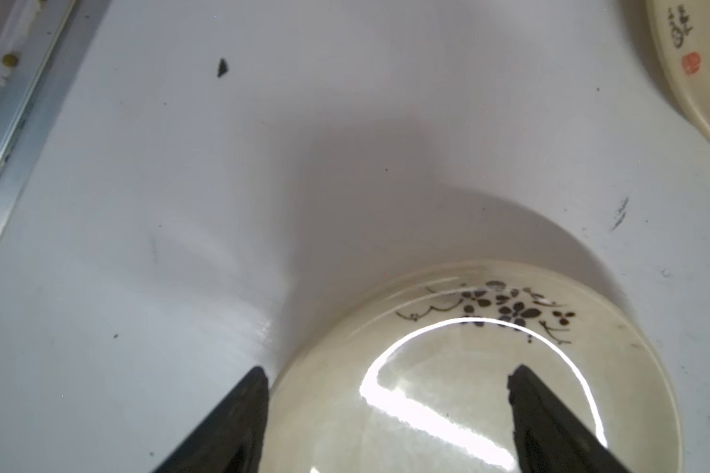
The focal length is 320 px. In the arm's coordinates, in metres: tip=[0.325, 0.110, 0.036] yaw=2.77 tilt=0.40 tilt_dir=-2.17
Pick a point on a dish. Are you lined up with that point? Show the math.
Dish: pixel (391, 412)
Where the gripper would land: (382, 342)
Offset right in the image ≈ 0.004 m
Offset up in the image ≈ -0.029 m
Image right, in the arm's axes = (cos(yaw), sin(yaw)) = (cos(2.77), sin(2.77)) = (-0.932, 0.363)
Image up, in the arm's axes = (-sin(yaw), cos(yaw)) = (-0.363, -0.932)
Move = offset right × image right + offset up × image up = 0.004 × (-0.932, 0.363) + (-0.029) × (-0.363, -0.932) = (0.007, 0.028) m
Target = tip + move = (0.325, 0.110) + (0.007, 0.028) = (0.332, 0.138) m
Length of the move = √(0.007² + 0.028²) = 0.029 m
Lined up (within 0.02 m)? 0.029 ≥ 0.02, so no
